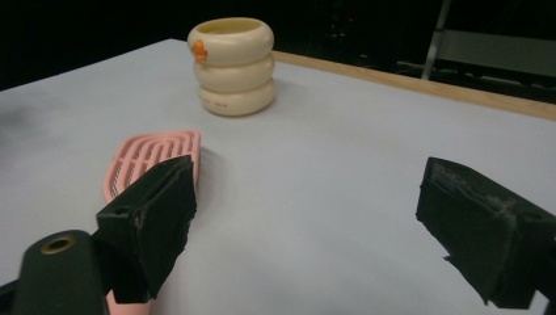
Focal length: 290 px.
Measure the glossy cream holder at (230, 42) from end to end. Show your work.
Real size: about 12.6 cm
Edge pixels: (230, 19), (232, 114)
Size in the image = sqrt((232 - 230)^2 + (114 - 19)^2) = 95 px
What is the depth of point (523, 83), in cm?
159.2
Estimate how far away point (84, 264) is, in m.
0.054
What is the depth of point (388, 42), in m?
1.646
